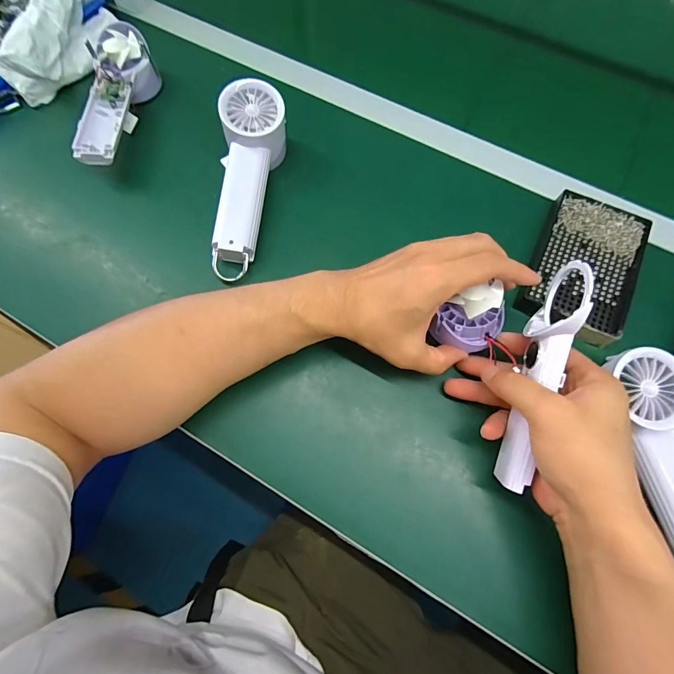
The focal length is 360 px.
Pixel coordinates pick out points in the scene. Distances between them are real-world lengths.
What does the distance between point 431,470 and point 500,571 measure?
0.087 m

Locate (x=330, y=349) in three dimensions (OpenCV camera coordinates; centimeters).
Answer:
(-0.6, 1.2, 34.0)

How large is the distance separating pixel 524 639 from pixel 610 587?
0.089 m

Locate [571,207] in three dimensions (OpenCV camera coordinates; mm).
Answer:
(236, -131, 368)

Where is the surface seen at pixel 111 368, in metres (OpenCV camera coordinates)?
(-0.161, 0.023, 0.260)

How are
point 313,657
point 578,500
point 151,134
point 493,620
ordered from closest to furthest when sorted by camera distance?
point 578,500
point 493,620
point 313,657
point 151,134

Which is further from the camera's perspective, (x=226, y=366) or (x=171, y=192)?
(x=171, y=192)

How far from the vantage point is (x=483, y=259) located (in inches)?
10.40

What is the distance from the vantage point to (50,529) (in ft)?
0.699

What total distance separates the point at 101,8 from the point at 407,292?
21.50 inches

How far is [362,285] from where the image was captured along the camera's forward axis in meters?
0.279

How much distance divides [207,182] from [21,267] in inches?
8.33

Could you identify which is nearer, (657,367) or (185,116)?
(657,367)

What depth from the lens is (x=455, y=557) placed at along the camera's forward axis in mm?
288

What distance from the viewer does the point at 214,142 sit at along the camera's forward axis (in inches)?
17.13

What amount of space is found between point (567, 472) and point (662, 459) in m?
0.136

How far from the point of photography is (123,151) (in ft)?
1.391

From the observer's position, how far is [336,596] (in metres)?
0.407

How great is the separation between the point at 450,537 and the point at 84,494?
1.005 m

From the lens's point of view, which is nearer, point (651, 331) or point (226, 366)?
point (226, 366)

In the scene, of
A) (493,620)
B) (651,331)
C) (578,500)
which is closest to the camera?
(578,500)

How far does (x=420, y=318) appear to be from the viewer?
0.879 ft

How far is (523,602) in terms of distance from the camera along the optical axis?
27.3 centimetres
